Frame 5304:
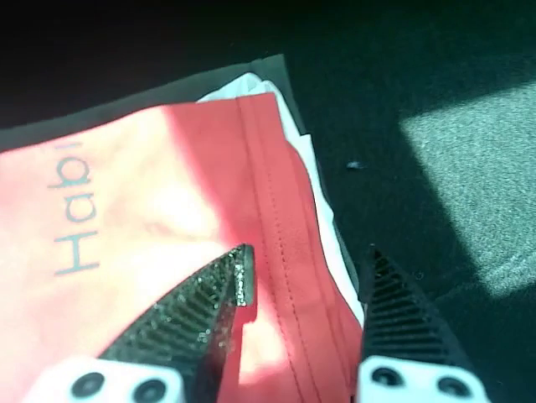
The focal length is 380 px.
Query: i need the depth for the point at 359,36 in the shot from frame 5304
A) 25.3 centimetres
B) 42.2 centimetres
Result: A
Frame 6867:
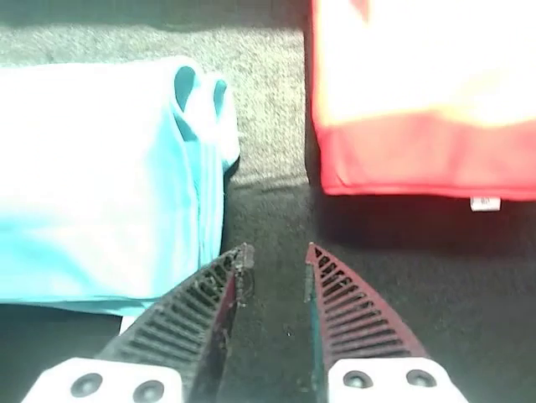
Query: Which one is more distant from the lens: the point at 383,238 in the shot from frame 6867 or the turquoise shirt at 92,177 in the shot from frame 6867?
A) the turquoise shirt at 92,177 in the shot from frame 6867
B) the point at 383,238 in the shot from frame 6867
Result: B
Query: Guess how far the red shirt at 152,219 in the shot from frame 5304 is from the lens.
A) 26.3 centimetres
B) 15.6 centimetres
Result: B
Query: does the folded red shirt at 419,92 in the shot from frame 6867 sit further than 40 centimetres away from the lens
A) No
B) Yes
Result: A
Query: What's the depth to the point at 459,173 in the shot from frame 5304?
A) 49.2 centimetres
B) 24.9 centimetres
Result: B
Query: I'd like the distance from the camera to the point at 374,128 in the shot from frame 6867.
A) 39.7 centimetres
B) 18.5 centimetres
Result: B
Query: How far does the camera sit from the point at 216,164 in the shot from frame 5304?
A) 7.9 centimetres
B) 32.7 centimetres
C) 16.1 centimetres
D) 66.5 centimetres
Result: C
